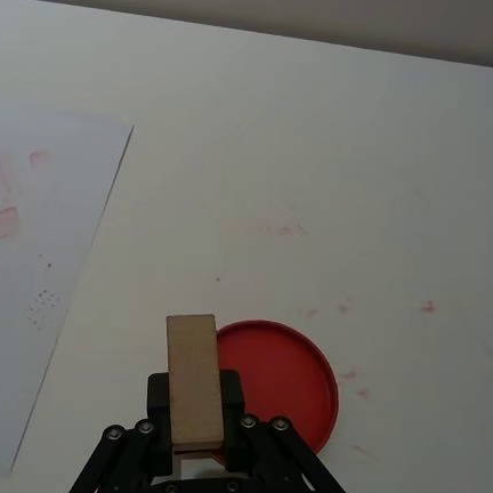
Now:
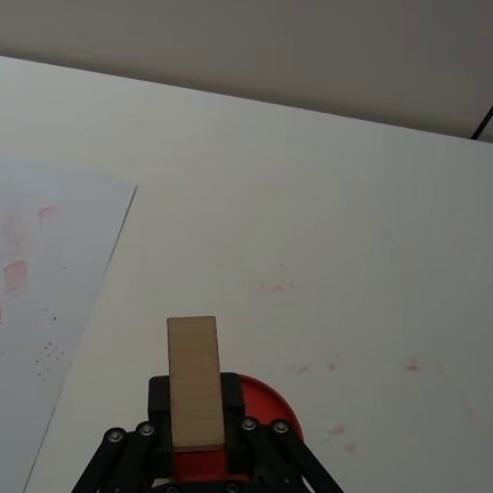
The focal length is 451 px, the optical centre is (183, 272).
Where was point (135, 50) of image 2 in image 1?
out of view
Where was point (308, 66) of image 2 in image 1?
out of view
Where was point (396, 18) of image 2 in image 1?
out of view
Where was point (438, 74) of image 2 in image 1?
out of view
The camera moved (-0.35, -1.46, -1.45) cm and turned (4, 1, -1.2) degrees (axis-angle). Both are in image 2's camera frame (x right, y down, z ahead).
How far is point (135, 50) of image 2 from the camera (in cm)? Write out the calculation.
Same point in image 1: out of view, so can't triangulate
Estimated depth ≈ 35.6 cm
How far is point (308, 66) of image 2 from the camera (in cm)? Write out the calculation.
Same point in image 1: out of view, so can't triangulate
Estimated depth ≈ 32.9 cm
